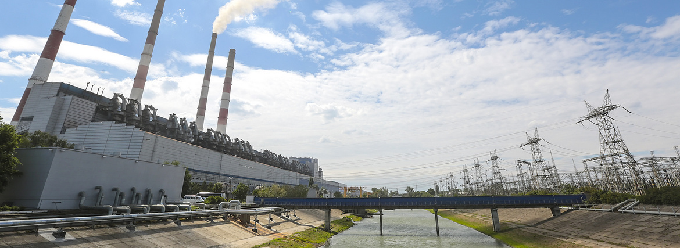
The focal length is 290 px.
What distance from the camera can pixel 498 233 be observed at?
47875 millimetres

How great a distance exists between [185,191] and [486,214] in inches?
2889

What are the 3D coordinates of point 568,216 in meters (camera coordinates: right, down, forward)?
(35.55, 14.37, 45.03)

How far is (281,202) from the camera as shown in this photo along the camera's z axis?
59656 mm

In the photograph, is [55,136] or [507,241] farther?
[55,136]

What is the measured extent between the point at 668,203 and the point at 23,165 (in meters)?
68.7

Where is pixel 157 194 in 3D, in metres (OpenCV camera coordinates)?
(-23.25, 9.05, 36.97)

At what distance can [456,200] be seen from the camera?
52.1 metres

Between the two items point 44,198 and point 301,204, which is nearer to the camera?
point 44,198

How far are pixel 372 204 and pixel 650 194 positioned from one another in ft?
131

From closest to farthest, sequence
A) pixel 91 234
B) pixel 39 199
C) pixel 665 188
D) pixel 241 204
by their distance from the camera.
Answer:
pixel 91 234 → pixel 39 199 → pixel 665 188 → pixel 241 204

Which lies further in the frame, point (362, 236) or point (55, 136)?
point (55, 136)

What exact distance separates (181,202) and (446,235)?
42.4 m

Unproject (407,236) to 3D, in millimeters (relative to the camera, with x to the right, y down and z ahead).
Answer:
(11377, 19109, 49094)

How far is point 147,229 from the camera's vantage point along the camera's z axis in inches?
1001

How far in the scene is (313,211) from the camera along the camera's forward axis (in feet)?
253

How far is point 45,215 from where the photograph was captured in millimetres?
21969

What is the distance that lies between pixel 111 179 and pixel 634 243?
175 feet

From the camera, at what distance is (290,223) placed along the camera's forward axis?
53.4 metres

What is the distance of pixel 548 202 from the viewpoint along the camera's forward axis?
157ft

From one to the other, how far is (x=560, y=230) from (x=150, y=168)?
181 ft

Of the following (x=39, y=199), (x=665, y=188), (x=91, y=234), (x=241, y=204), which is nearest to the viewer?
(x=91, y=234)

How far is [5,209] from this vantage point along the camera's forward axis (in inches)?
904
